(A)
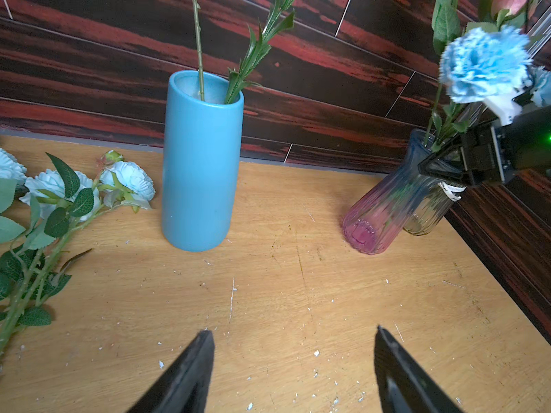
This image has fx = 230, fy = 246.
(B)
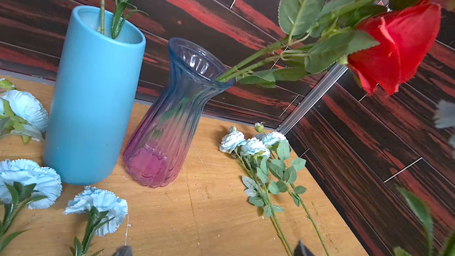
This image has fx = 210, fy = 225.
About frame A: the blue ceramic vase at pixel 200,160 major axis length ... 21.9 centimeters.
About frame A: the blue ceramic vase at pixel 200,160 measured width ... 8.3 centimeters.
